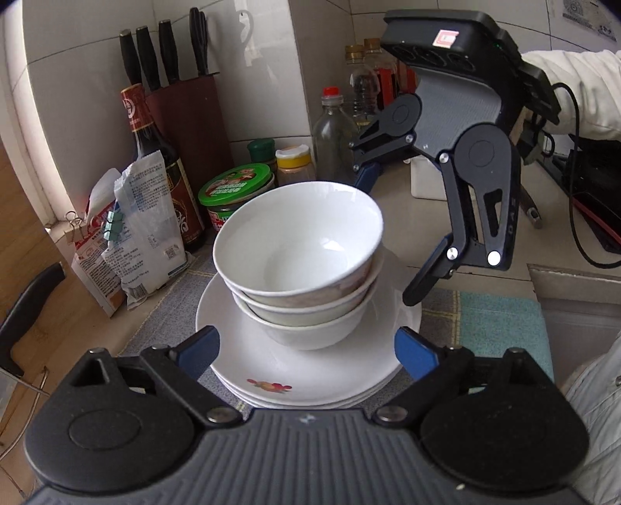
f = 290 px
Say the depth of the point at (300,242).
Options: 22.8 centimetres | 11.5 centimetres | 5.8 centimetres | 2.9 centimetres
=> 22.8 centimetres
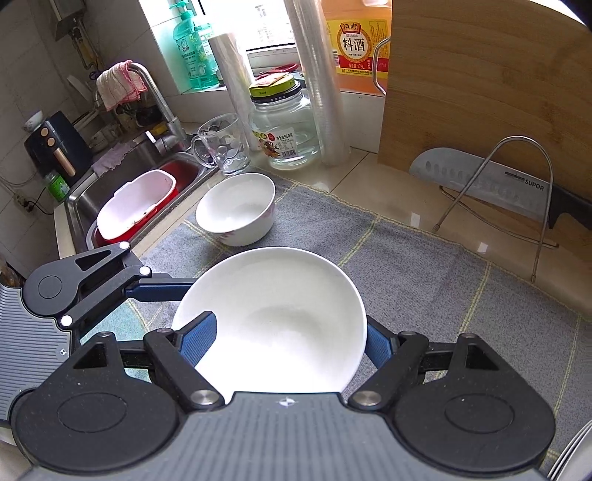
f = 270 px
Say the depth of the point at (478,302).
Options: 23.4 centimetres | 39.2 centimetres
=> 23.4 centimetres
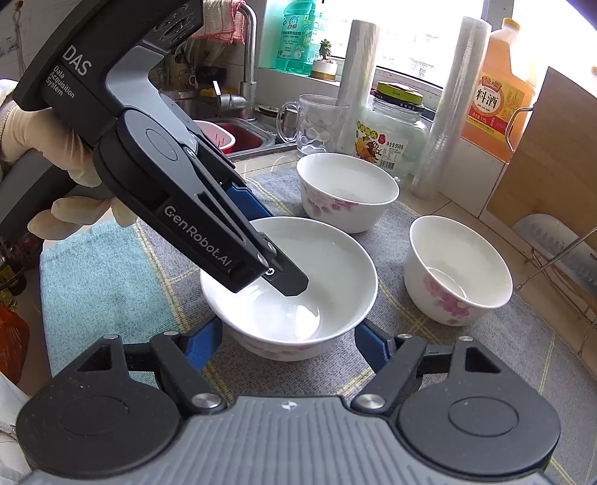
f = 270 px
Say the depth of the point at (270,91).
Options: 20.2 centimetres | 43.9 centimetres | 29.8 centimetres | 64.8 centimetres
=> 64.8 centimetres
